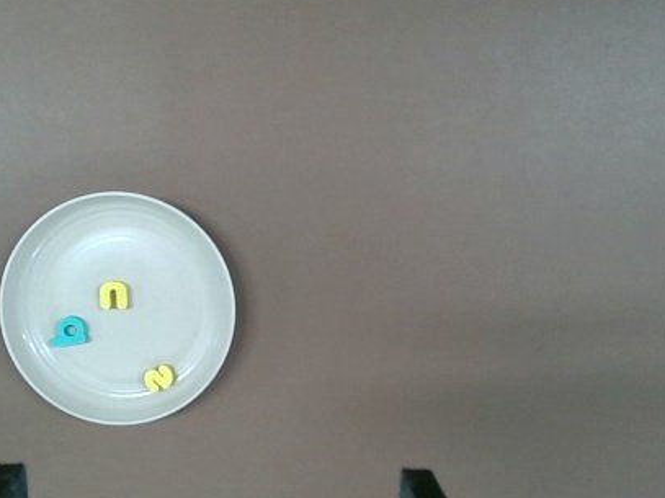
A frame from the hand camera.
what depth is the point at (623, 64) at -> 22.2 inches.
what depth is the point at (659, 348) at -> 23.3 inches.
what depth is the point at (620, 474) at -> 23.5 inches.
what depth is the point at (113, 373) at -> 21.1 inches.
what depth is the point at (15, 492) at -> 5.3 inches.
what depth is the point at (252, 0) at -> 20.6 inches.
